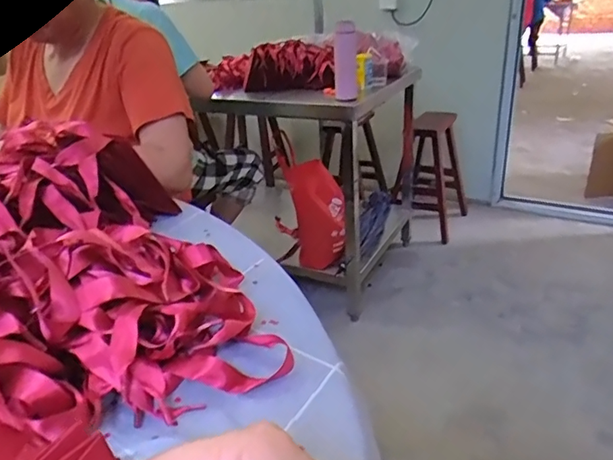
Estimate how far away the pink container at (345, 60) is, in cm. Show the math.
Endpoints: (345, 20), (346, 101)
True size ≈ 22.4 cm
Apparent size = sqrt((346 - 345)^2 + (101 - 20)^2) = 81 px
Focal length ≈ 520 px
Distance from the camera = focal length * true size / apparent size = 520 * 22.4 / 81 = 143.8 cm
